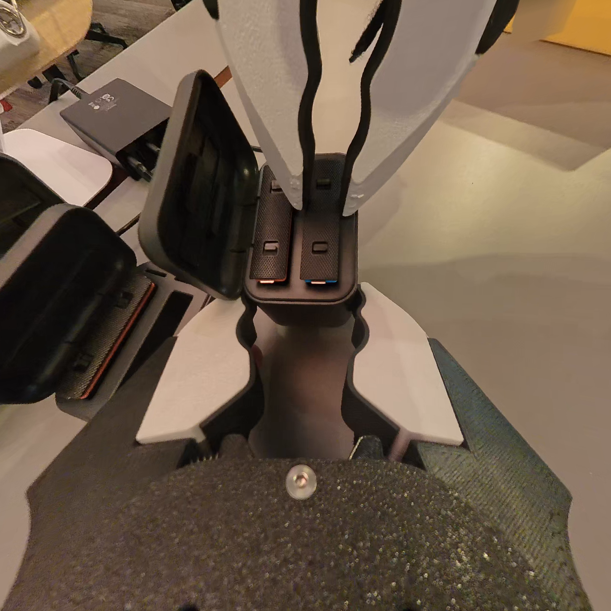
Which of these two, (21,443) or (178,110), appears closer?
(178,110)

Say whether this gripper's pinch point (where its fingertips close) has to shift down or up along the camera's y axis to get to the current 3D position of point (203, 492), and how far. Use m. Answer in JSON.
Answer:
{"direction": "down", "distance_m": 0.044}

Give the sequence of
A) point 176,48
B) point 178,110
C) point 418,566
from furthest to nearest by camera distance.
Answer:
point 176,48, point 178,110, point 418,566

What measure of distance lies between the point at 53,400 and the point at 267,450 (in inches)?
5.39

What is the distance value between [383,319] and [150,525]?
8.6 cm

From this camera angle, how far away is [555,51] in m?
0.259

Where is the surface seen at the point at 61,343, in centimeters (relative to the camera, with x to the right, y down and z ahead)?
(-11.0, 1.7, 11.6)

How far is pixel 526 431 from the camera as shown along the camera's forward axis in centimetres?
13.3

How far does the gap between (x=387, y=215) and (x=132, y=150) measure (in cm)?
22.0

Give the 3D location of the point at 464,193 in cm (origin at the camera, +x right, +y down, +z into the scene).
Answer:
(12.3, -8.7, 19.8)

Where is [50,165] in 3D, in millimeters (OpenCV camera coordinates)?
(-242, -133, 243)

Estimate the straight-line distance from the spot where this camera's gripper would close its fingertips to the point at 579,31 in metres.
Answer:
0.382

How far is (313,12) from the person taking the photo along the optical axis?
0.068 meters

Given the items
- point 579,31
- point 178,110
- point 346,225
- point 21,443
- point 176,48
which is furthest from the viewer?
point 176,48

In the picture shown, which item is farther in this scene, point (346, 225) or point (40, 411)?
point (40, 411)

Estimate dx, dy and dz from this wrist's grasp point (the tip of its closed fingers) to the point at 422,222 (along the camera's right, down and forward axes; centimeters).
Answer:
(8.7, -5.2, 4.6)

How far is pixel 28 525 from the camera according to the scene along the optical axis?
131 millimetres

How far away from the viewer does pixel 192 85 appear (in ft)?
0.281

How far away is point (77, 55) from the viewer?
1.769 m

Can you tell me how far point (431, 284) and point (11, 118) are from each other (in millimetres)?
2539

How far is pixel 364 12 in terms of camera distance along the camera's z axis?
0.324 m

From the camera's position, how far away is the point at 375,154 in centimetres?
8.1

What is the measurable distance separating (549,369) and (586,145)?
198 mm

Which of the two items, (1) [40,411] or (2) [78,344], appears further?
(1) [40,411]

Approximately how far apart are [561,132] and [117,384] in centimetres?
35.9

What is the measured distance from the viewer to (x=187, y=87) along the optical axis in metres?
0.086

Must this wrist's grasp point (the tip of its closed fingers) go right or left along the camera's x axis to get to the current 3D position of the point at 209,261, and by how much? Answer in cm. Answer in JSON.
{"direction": "left", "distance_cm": 3.5}
